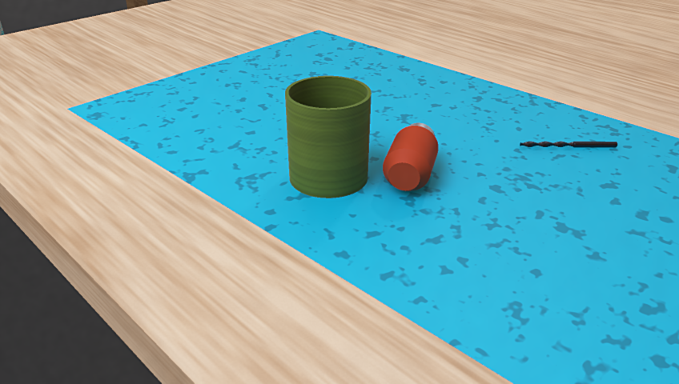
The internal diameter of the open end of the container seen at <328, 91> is 4.1 centimetres.
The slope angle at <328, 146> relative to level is 90°.
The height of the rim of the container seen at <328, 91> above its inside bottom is 4.9 centimetres.
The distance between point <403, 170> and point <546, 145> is 11.0 centimetres.
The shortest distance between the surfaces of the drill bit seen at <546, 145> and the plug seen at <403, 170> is 5.8 centimetres.
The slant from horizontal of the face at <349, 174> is 90°.
